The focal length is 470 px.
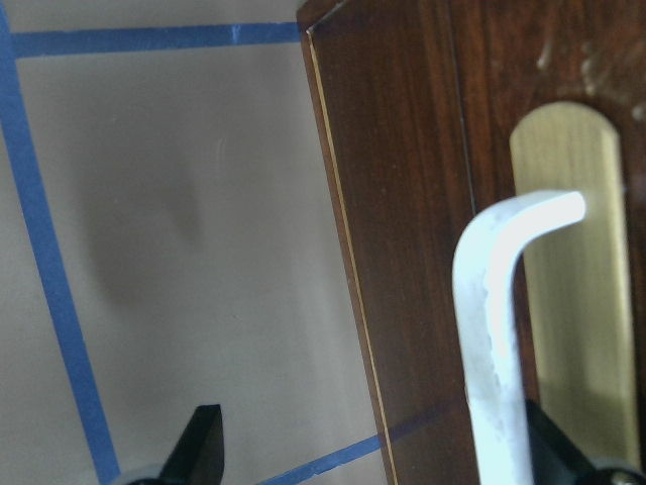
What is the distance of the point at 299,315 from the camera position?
27.5cm

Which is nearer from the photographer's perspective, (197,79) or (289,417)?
(197,79)

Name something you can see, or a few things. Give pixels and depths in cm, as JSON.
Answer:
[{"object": "brass plate", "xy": [580, 333], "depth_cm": 13.0}, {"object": "drawer", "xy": [504, 61], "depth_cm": 13.7}, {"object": "pale bent handle", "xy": [496, 304], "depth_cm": 12.2}]

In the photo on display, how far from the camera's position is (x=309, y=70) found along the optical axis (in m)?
0.251

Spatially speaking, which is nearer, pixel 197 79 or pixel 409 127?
pixel 409 127

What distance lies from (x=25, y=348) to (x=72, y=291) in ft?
0.108

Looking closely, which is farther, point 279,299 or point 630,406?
point 279,299

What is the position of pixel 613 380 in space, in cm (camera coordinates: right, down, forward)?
(7.5, 3.7, 12.5)

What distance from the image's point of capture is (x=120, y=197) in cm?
22.7

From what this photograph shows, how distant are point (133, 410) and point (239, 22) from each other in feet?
0.675

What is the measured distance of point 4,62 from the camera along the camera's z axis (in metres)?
0.201

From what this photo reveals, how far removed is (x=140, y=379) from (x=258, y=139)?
139 millimetres

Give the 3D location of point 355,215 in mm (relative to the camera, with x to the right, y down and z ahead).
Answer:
(13, -14, 251)

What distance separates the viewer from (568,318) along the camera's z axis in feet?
0.435

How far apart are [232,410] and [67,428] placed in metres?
0.083

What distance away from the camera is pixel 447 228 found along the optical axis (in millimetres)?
184

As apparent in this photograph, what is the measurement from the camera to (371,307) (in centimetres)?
26.3

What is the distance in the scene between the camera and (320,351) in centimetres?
28.4
